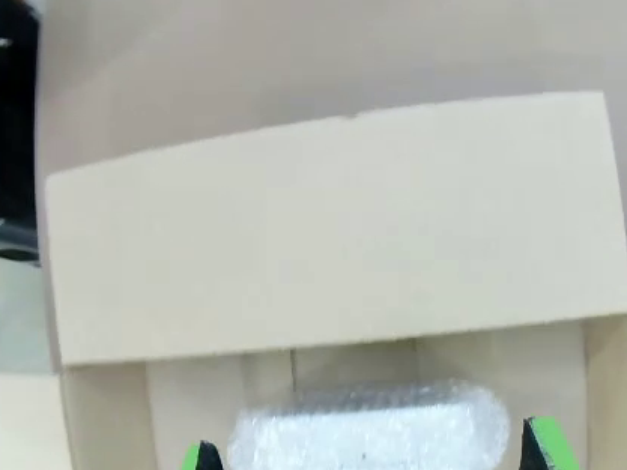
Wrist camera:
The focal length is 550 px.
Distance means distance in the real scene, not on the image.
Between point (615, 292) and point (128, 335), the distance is 0.28 meters.
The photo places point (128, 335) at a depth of 0.31 meters.
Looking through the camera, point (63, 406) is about 0.32 meters away.
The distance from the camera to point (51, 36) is 0.47 meters.
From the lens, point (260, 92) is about 0.42 meters away.
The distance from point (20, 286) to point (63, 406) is 1.39 meters.
